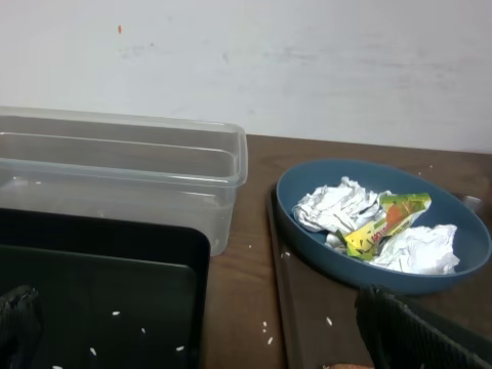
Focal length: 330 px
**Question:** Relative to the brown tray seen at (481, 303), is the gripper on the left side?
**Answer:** Yes.

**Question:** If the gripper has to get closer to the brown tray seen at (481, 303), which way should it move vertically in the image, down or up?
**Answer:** down

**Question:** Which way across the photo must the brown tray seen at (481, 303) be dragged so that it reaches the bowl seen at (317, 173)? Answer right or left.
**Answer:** left

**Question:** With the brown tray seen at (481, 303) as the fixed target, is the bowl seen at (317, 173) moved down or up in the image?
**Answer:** down

